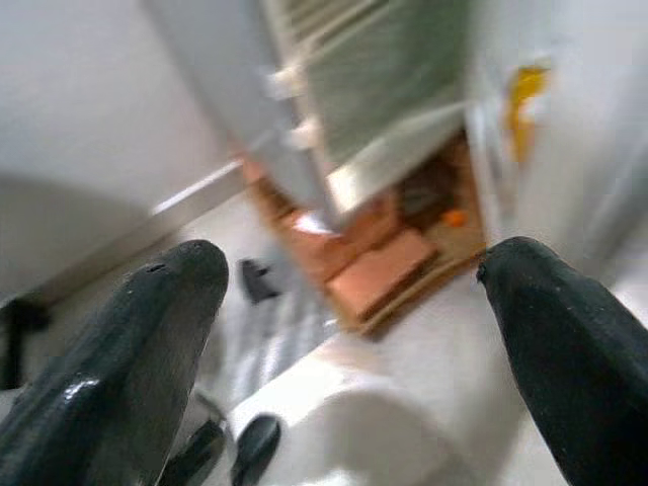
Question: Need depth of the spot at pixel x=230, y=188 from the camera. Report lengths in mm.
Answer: It's 1071 millimeters away.

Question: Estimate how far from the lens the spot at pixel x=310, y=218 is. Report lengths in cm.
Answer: I'd say 73.2 centimeters.

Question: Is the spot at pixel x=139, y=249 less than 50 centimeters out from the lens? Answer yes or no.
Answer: no

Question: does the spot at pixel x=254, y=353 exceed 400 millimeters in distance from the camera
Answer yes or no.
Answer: yes

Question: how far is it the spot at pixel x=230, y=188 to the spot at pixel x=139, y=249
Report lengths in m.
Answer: Best guess: 0.276 meters.

